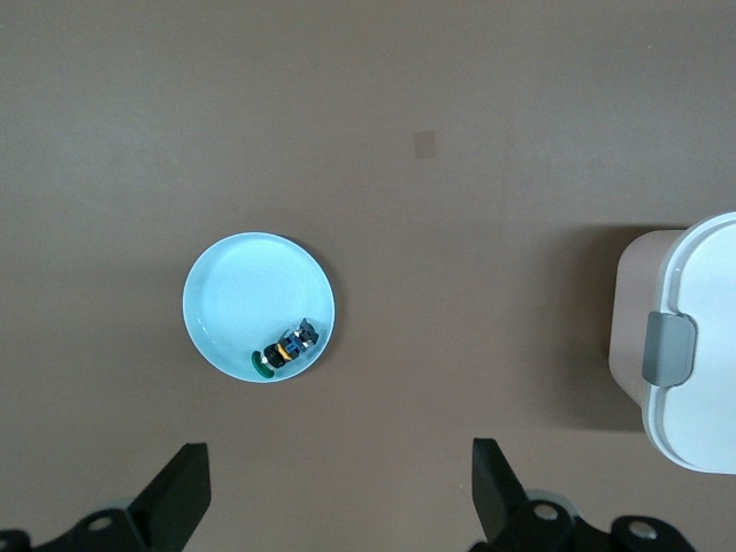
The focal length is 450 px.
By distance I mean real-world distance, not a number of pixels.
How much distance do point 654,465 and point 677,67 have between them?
0.475 meters

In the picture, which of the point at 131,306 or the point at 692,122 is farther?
the point at 131,306

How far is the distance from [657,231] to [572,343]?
15.7 cm

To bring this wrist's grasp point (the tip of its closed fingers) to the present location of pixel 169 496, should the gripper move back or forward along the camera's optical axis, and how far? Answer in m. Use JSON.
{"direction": "back", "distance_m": 0.044}

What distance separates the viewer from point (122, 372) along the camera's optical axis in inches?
22.71

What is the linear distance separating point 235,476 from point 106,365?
8.81 inches

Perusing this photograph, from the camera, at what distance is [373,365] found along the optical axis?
558 millimetres

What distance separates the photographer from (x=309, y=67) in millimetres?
505

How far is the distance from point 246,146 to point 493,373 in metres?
0.405

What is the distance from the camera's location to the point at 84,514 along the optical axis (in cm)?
61.3

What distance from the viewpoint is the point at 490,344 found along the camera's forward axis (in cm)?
54.6

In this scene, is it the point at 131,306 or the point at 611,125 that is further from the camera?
the point at 131,306

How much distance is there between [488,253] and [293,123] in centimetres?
27.4

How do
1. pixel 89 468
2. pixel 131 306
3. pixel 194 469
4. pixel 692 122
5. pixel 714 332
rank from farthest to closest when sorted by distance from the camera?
1. pixel 89 468
2. pixel 131 306
3. pixel 692 122
4. pixel 714 332
5. pixel 194 469

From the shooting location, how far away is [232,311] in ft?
1.806

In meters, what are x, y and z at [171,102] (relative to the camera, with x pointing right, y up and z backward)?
(-0.234, 0.209, -0.519)

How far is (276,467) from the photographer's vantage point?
1.926ft

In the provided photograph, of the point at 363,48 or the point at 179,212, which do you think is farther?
the point at 179,212

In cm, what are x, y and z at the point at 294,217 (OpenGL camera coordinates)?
(-9.2, 7.5, -53.3)

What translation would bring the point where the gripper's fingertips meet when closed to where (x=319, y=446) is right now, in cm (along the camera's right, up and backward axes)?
(-5.8, -15.4, -41.5)

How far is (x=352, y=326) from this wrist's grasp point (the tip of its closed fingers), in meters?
0.387

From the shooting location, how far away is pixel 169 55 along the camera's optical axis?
511 millimetres

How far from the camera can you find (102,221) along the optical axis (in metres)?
0.546

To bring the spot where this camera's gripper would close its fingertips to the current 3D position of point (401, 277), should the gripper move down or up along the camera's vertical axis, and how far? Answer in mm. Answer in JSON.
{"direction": "up", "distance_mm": 66}

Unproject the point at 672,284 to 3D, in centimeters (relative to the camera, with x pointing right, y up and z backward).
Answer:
(25.6, -0.3, -37.7)

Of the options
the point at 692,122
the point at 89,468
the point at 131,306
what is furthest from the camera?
the point at 89,468

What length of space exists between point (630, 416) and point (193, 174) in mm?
613
